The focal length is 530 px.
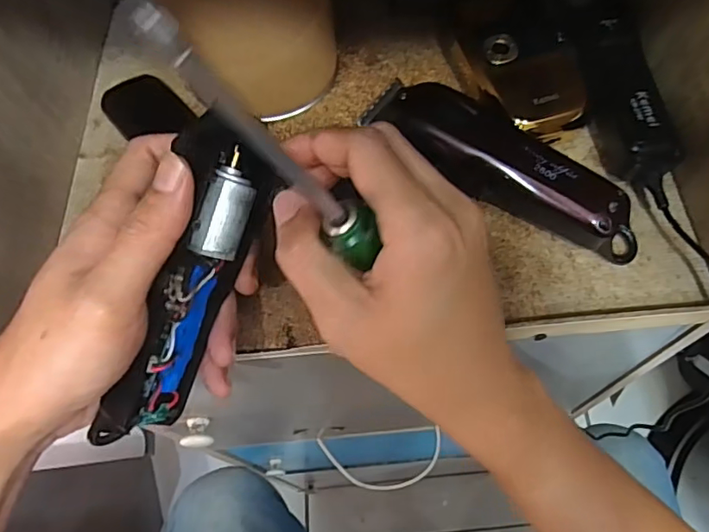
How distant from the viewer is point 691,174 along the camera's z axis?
300mm

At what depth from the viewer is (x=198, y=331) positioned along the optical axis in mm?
277

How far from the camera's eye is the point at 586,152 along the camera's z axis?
0.335m

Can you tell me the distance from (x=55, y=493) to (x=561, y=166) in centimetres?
99.8

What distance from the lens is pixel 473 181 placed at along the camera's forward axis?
0.308 metres

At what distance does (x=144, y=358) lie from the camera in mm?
252

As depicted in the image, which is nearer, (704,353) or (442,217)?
(442,217)

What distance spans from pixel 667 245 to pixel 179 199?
0.876 ft

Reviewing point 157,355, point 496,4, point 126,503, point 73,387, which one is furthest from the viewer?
point 126,503

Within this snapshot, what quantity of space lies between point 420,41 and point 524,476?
0.993 ft

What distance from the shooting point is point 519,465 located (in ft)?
0.769

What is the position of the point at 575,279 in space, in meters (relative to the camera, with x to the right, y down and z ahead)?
(0.129, 0.008, 0.297)

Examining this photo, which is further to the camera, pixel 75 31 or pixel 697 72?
pixel 75 31

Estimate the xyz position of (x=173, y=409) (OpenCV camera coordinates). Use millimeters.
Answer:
(-88, 71, 278)

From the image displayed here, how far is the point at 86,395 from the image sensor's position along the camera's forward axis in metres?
0.237

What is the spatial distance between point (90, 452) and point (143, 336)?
84.1 cm

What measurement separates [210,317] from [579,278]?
0.668 feet

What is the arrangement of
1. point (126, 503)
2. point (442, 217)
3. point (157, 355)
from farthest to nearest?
point (126, 503)
point (157, 355)
point (442, 217)

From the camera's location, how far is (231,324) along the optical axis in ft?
0.913

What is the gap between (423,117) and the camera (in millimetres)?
312

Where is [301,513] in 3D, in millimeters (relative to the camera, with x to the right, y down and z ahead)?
(-99, 484, 1066)

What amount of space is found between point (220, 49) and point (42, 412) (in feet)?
0.675

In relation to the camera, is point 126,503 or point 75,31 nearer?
point 75,31
